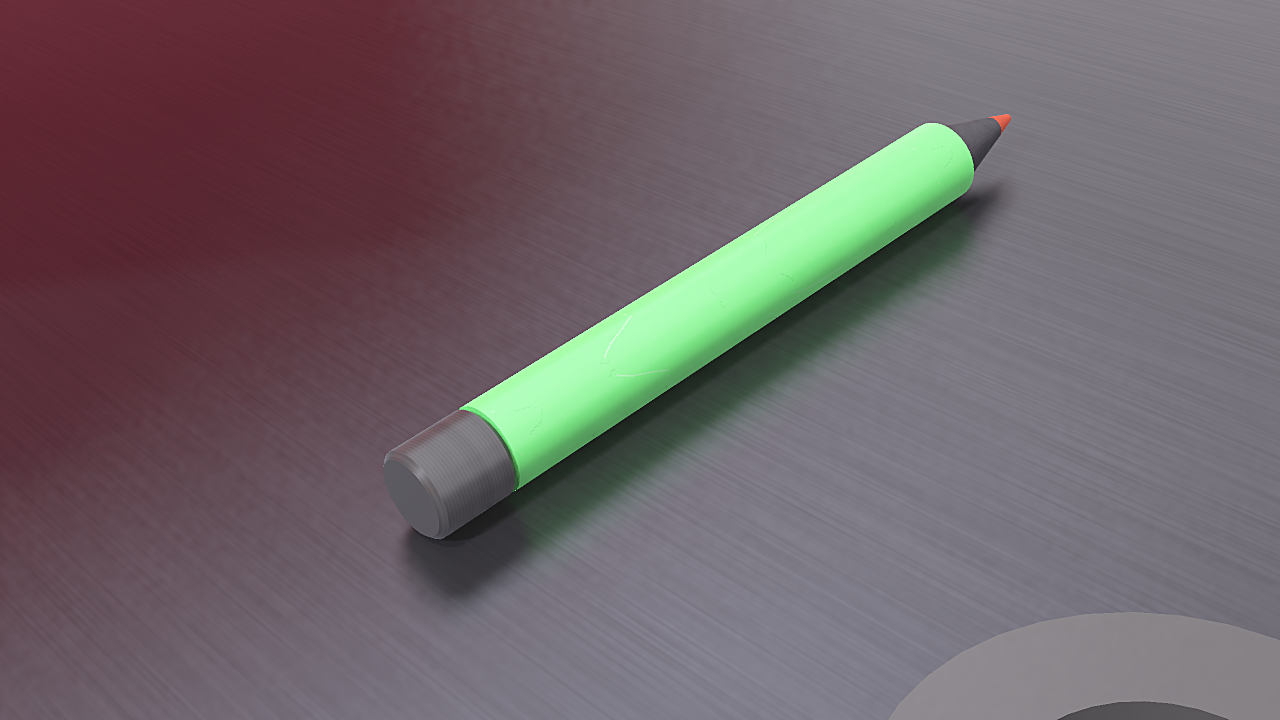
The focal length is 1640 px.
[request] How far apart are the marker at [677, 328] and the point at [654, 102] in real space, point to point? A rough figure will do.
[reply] 0.11 m.
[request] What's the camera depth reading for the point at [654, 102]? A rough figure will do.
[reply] 0.36 m.
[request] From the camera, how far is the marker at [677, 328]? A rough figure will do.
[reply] 0.26 m.
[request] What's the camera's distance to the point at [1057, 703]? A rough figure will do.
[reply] 0.18 m.
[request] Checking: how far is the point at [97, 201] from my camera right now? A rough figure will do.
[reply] 0.35 m.
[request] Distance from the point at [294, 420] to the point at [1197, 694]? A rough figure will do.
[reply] 0.16 m.
